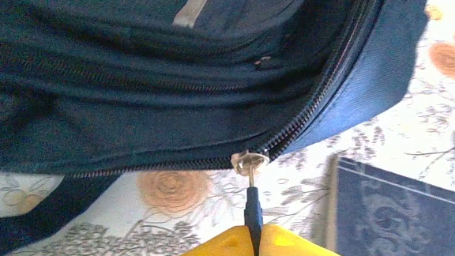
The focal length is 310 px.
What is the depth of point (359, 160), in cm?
21.9
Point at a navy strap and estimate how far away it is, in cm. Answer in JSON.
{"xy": [74, 195], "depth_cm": 17.4}
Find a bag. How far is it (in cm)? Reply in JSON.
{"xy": [150, 55], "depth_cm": 13.2}
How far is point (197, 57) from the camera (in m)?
0.133
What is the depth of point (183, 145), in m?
0.124
